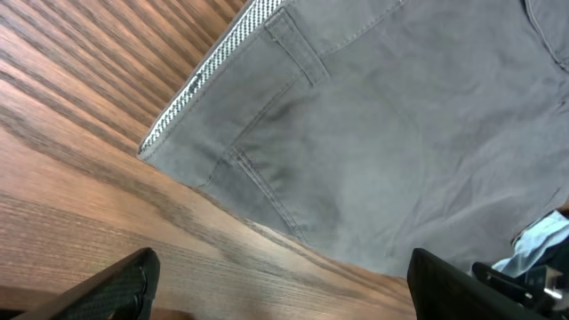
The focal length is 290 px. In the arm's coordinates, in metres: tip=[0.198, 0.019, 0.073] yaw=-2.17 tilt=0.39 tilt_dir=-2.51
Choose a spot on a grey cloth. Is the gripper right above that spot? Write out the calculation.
Grey cloth: pixel (370, 132)
Where the gripper would land: (228, 141)
Gap right in the picture ≈ 0.101 m
Gap up in the picture ≈ -0.015 m (measured in the arm's xy plane; from this camera angle, the point appears above the landing spot)
Picture right, in the arm's axes = (cos(yaw), sin(yaw)) = (cos(-2.17), sin(-2.17)) = (-0.564, -0.826)
Picture up, in the arm's axes = (-sin(yaw), cos(yaw)) = (0.826, -0.564)
Move = gap right × picture right + gap up × picture up = 0.101 × (-0.564, -0.826) + (-0.015) × (0.826, -0.564) = (-0.069, -0.075) m
New position = tip + move = (0.198, 0.019) + (-0.069, -0.075) = (0.129, -0.056) m
Length of the move = √((-0.069)² + (-0.075)²) = 0.102 m
Lined up (within 0.02 m)? 0.102 ≥ 0.02, so no
